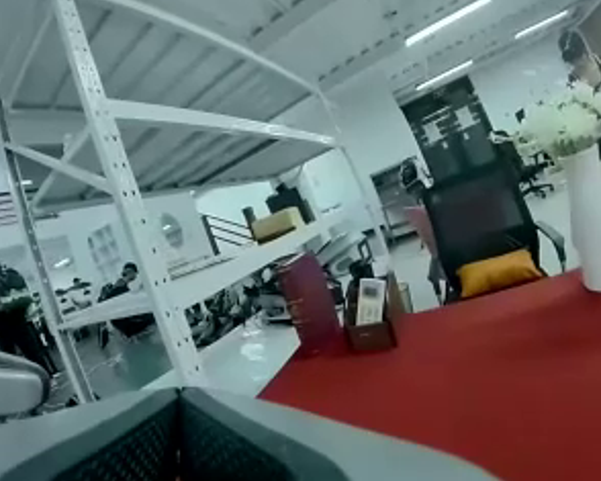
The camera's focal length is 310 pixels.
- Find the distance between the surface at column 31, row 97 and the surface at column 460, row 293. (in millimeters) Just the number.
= 2039
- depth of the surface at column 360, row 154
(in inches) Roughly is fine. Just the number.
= 226
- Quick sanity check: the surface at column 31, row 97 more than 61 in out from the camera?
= no
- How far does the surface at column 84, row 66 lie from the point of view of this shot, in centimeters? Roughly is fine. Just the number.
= 49
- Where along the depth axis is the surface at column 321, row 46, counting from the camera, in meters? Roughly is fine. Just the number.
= 3.69
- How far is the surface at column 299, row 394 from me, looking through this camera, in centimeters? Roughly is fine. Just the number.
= 58
